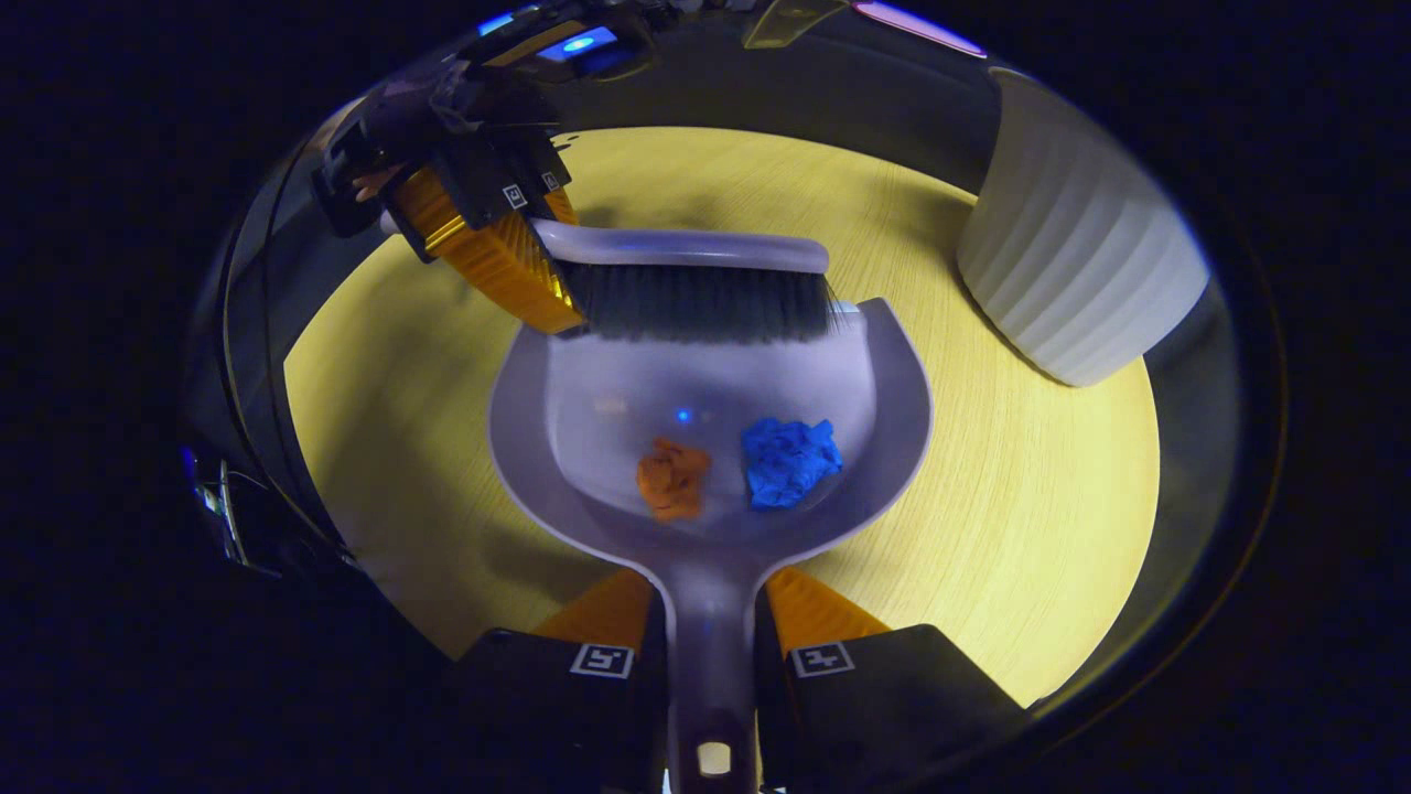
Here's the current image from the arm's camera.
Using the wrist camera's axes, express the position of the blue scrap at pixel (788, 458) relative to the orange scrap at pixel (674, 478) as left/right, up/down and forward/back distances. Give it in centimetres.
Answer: right 4.7 cm; up 1.0 cm; back 0.4 cm
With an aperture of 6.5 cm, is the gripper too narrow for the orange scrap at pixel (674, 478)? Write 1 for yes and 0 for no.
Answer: 0
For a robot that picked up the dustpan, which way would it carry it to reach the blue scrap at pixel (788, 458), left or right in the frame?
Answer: right
